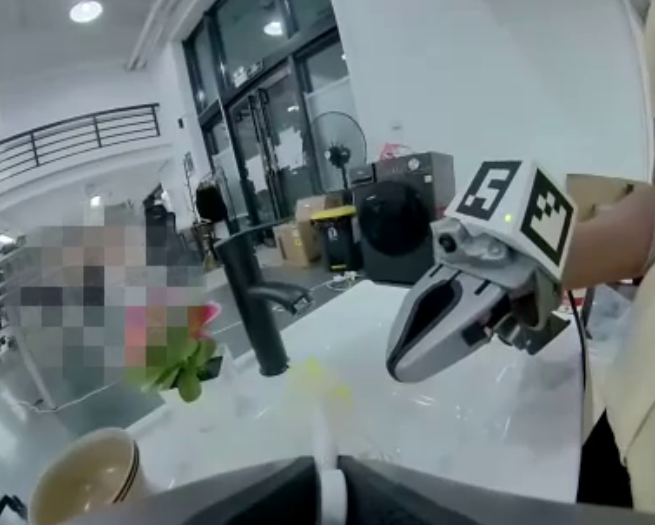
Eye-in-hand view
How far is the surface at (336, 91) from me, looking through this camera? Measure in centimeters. 272.4cm
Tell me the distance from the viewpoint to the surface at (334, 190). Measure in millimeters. 3119mm
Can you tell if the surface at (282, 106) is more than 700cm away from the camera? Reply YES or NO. NO
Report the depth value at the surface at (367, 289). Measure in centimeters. 52.6cm
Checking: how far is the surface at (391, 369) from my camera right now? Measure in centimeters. 18.5cm
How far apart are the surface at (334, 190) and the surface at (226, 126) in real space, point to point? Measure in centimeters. 238.8cm
